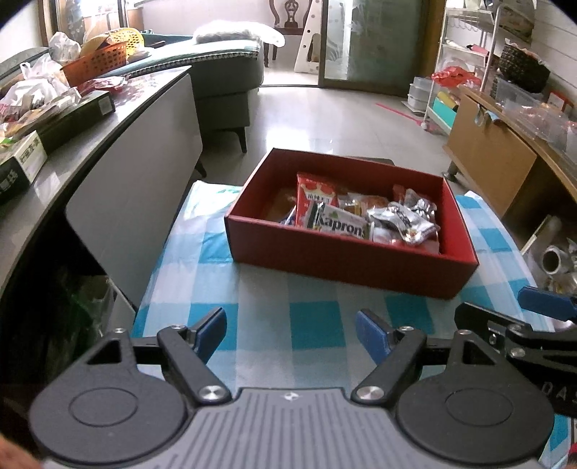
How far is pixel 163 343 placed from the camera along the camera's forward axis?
8.3cm

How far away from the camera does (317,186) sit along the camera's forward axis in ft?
1.20

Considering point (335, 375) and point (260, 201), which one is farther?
point (260, 201)

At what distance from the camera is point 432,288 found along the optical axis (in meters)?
0.28

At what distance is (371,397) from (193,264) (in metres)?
0.29

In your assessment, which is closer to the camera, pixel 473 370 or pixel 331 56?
pixel 473 370

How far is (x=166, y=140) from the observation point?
1.703 feet

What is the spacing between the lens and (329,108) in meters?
1.33

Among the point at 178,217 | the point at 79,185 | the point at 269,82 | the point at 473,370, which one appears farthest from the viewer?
the point at 269,82

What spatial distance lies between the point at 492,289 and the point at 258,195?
0.36 m

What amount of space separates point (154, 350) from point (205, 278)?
0.735 feet

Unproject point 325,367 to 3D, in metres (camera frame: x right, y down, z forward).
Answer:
(0.034, 0.113, 0.242)

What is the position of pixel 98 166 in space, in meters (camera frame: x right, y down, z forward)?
(-0.273, -0.121, 0.297)

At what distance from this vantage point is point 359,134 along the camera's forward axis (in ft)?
3.68

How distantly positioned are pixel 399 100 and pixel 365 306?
5.825 ft

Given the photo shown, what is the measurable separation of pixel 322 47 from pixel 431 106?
83.6 cm

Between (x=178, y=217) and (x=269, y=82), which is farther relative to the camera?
(x=269, y=82)

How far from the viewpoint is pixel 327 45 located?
4.655ft

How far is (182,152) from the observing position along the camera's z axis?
628 mm

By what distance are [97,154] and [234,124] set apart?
2.138 ft

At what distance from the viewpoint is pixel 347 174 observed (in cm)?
39.2

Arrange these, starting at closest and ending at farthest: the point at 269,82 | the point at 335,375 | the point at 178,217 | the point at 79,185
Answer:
the point at 335,375
the point at 79,185
the point at 178,217
the point at 269,82

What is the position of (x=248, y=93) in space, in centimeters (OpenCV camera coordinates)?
(-14.0, -52.7, 78.0)
